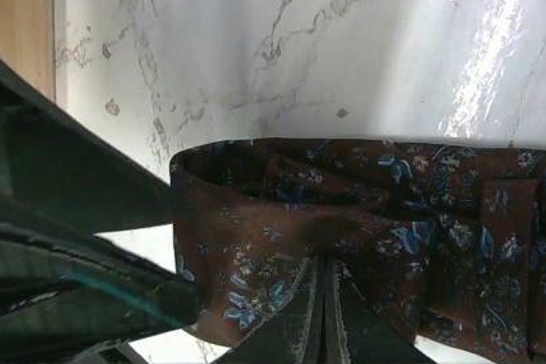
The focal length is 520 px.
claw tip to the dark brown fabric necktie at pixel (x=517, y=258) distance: 5 cm
